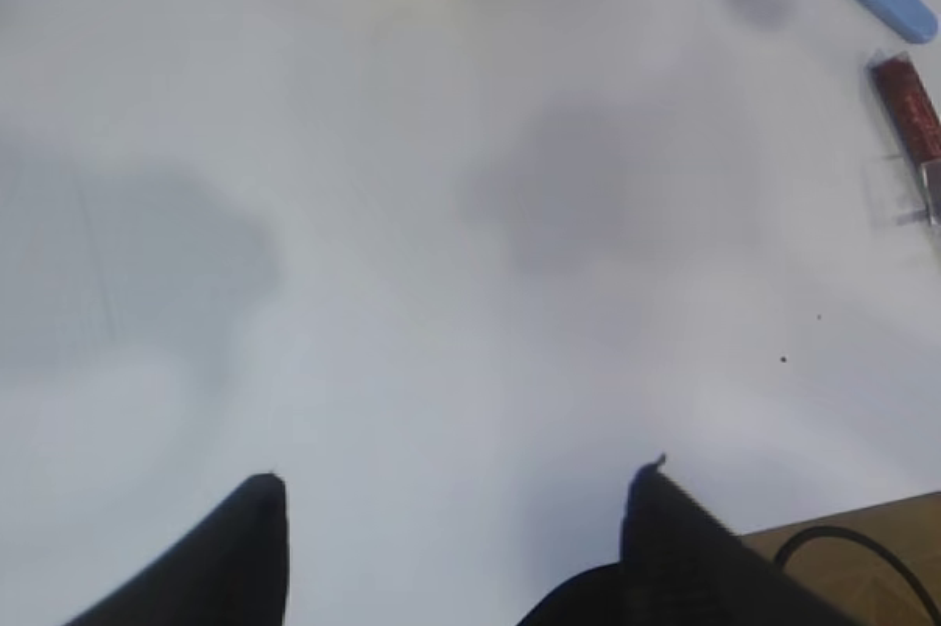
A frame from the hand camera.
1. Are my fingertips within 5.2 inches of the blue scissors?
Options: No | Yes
No
